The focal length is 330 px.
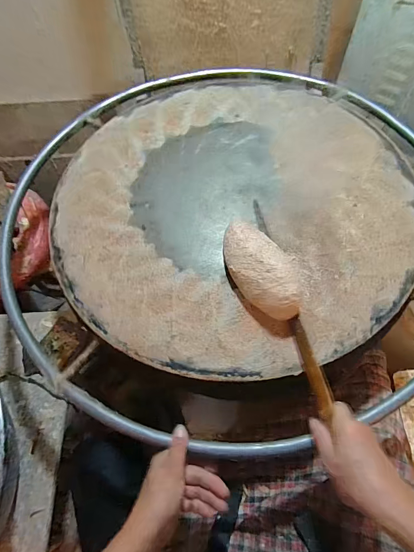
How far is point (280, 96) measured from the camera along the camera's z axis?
0.712 metres

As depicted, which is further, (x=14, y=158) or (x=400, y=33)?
(x=14, y=158)

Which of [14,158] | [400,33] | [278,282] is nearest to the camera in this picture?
[278,282]

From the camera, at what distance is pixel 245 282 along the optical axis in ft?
1.522

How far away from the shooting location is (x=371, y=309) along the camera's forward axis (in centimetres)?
45.9

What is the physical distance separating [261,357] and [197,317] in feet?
0.361

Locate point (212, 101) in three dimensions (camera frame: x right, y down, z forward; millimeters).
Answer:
(16, -366, 719)

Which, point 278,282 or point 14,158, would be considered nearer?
point 278,282

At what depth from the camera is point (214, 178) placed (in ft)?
1.979

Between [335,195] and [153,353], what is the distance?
1.317ft

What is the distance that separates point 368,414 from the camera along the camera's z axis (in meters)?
0.407

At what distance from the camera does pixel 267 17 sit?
813 millimetres

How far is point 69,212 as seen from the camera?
603 millimetres

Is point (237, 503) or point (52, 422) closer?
point (237, 503)

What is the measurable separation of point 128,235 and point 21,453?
0.454 metres

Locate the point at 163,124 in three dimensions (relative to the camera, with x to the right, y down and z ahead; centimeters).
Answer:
(-8.3, -30.0, 68.5)

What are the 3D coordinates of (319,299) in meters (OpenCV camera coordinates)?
(0.170, 0.036, 0.477)

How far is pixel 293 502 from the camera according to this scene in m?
0.454

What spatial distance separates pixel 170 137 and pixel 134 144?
0.230 feet

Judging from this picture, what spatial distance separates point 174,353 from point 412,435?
1.479ft

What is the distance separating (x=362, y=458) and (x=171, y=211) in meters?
0.455

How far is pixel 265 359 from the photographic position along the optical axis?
44.4 centimetres

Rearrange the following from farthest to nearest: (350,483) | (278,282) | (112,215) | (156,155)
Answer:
(156,155) > (112,215) > (278,282) > (350,483)
